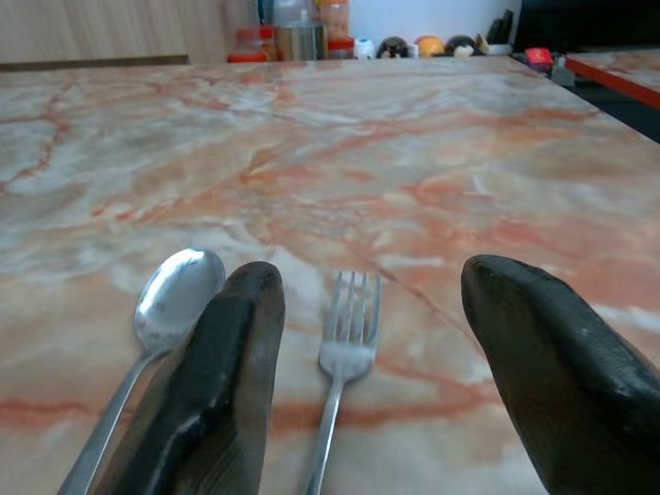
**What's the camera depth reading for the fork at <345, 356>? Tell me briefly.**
18.3 centimeters, roughly.

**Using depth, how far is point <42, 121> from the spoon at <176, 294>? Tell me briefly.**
My estimate is 47.1 centimeters.

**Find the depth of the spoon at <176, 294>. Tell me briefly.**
20.3 centimeters.

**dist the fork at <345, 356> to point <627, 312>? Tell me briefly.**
About 13.7 centimeters.

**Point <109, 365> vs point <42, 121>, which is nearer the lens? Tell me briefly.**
Point <109, 365> is closer.

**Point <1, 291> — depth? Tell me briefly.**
I'd say 23.5 centimeters.

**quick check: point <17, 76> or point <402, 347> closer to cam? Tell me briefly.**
Point <402, 347> is closer.

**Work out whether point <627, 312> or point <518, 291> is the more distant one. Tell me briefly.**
Looks like point <627, 312>.

